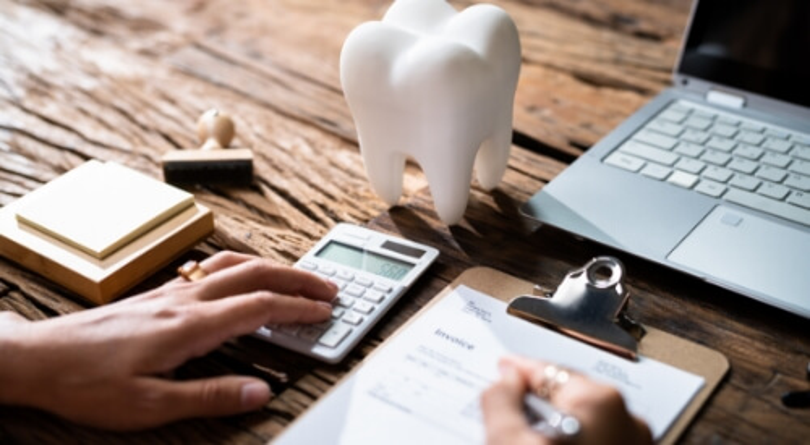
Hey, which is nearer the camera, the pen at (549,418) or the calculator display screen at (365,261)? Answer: The pen is in front.
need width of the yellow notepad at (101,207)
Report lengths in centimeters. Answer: Close to 6.9 cm.
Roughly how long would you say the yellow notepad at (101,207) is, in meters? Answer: Estimated 0.127 m.
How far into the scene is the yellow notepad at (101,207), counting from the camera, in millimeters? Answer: Approximately 951 mm.
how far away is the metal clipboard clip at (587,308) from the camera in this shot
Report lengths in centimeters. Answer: Maybe 87.6 cm.
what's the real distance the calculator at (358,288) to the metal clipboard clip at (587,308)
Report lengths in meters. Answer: Around 0.156 m, point to point.
